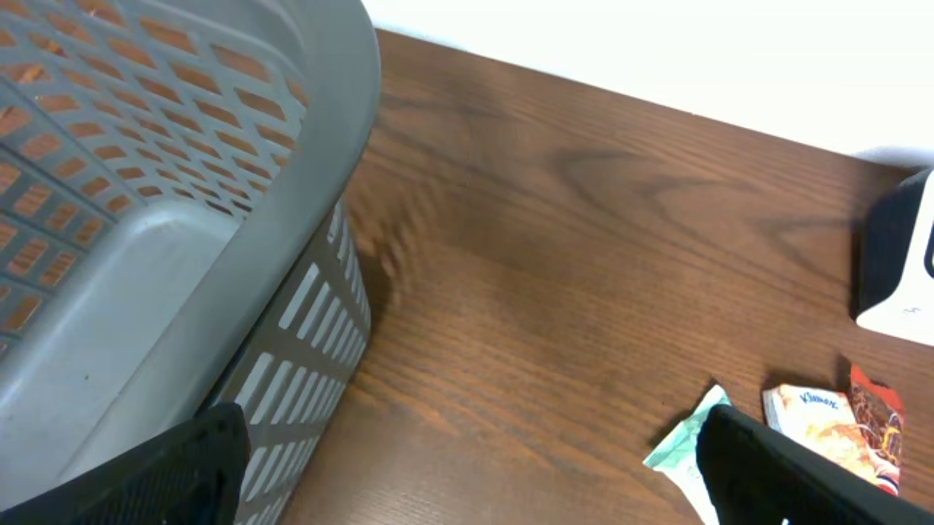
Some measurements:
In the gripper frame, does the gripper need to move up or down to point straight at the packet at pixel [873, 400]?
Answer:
Down.
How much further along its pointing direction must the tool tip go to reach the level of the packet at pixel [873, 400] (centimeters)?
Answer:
19.8 cm.
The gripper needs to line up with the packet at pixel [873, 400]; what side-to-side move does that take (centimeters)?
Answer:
29.9 cm to the right.
